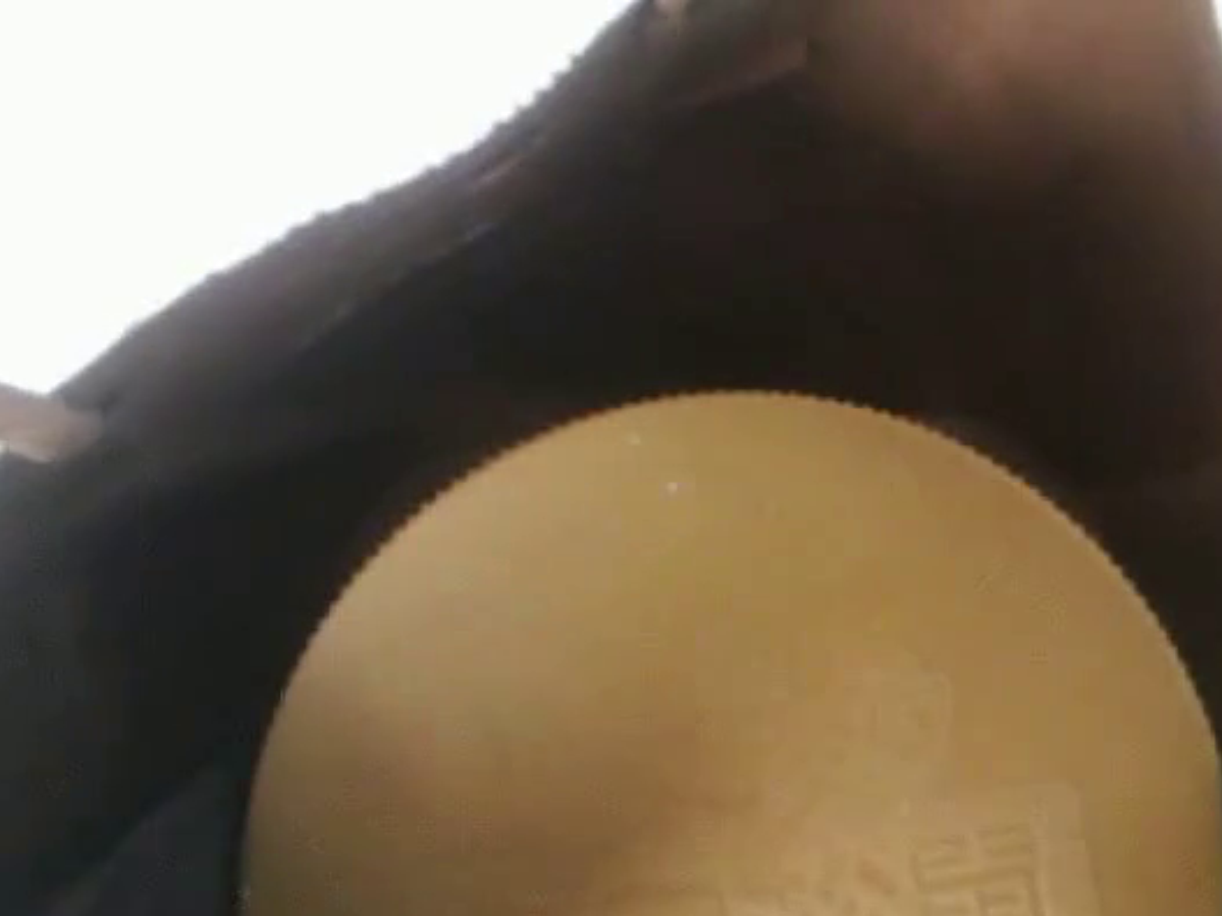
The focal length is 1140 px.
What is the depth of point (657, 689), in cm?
10.2
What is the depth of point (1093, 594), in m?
0.11
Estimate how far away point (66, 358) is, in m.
0.35
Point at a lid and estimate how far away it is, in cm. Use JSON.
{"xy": [733, 766], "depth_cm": 10.2}
